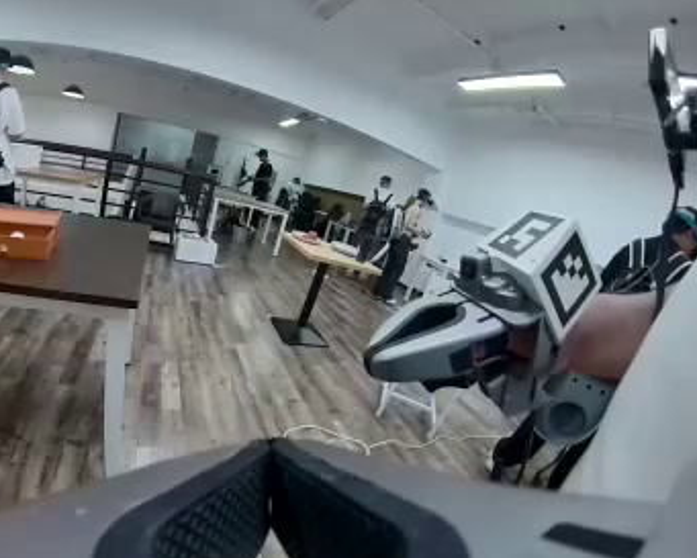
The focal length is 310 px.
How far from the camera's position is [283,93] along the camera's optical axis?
358.8cm

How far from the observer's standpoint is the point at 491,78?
9.960 ft

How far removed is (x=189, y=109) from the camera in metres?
4.596

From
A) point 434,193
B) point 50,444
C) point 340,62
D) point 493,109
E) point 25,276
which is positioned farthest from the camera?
point 434,193

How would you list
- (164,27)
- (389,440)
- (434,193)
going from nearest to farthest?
(389,440)
(164,27)
(434,193)

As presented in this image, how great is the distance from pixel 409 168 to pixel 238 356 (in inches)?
187.89

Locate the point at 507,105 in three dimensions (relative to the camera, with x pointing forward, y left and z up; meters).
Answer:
(4.207, -2.426, 2.484)

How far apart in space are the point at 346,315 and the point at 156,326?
205.8cm

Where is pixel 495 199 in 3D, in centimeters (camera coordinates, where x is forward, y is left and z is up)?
(449.2, -217.0, 114.5)

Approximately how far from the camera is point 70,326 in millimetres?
1357

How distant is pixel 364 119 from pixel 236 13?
7.312 ft

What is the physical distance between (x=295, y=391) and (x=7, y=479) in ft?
4.981

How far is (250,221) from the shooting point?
5.637 m

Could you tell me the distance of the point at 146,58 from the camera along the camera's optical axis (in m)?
2.599

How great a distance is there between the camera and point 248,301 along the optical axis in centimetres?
278.0

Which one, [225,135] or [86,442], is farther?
[225,135]

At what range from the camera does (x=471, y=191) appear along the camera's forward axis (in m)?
4.820

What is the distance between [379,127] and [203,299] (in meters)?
3.585

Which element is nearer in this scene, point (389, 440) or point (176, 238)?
point (389, 440)

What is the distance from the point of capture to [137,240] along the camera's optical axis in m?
0.963

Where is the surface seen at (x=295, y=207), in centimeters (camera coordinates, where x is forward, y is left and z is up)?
(553.1, 93.4, 132.1)

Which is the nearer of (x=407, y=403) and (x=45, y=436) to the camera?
(x=45, y=436)

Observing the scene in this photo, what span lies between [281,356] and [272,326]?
454 millimetres
